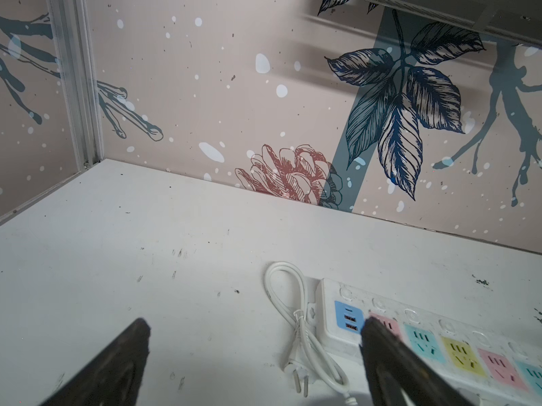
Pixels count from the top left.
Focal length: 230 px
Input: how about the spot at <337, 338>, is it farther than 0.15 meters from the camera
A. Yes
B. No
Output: A.
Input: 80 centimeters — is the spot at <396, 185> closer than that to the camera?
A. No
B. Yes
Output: B.
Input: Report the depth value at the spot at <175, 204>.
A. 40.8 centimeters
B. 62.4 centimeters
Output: A.
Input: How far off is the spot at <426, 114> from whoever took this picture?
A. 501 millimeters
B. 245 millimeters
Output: A.
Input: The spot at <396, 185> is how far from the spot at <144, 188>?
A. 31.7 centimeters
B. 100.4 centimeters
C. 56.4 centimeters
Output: C.
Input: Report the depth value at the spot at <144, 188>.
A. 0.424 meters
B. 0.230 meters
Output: A.
